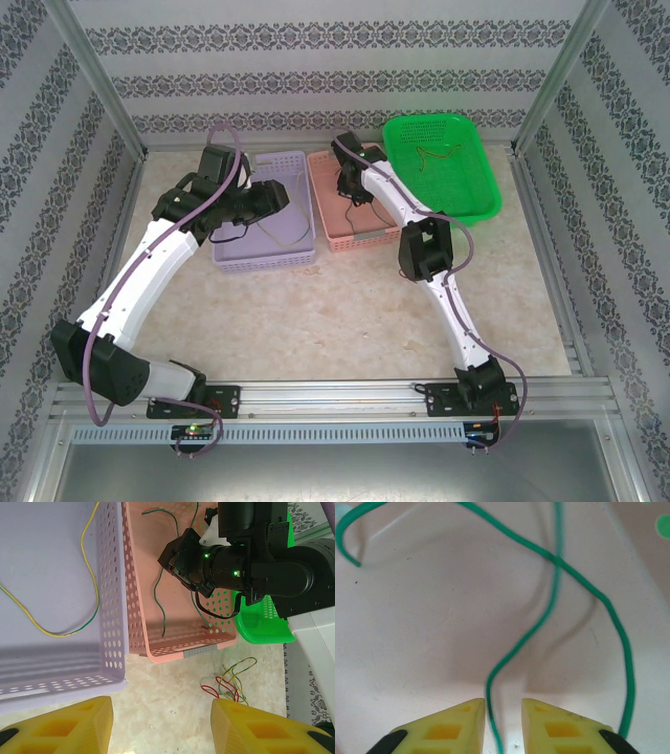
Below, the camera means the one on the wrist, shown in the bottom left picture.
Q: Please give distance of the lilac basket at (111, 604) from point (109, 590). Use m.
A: Straight line: 0.023 meters.
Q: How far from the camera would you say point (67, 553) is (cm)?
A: It's 32.6 centimeters away.
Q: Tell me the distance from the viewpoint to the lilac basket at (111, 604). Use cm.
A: Roughly 31.1 centimeters from the viewpoint.
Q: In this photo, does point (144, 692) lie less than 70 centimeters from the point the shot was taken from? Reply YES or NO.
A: YES
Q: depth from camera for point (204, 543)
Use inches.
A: About 12.3 inches.
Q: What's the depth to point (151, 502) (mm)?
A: The camera is 399 millimeters from point (151, 502).
